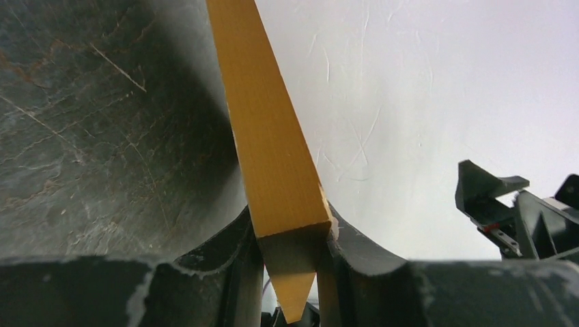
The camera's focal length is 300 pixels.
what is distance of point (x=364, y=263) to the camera Depth: 0.067 m.
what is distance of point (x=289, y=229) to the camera Depth: 0.088 m.
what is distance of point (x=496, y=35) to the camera Depth: 0.561 m.
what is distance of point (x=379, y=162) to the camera Depth: 0.679 m.
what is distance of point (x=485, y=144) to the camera Depth: 0.636 m.
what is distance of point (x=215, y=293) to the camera Depth: 0.048 m.
